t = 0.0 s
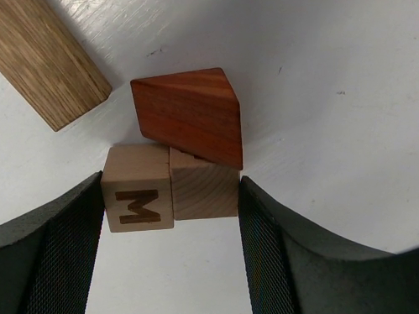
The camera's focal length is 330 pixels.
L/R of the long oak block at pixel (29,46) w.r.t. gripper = left
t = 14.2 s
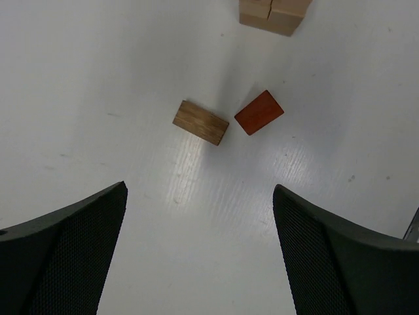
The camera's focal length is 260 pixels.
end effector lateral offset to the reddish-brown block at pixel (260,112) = 5.9 cm to the right
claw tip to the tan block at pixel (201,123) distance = 15.5 cm
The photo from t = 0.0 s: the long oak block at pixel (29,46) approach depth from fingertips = 2.7 cm
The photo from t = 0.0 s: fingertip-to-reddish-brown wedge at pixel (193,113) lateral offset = 0.9 cm to the right
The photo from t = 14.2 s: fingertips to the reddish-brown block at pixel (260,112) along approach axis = 13.2 cm
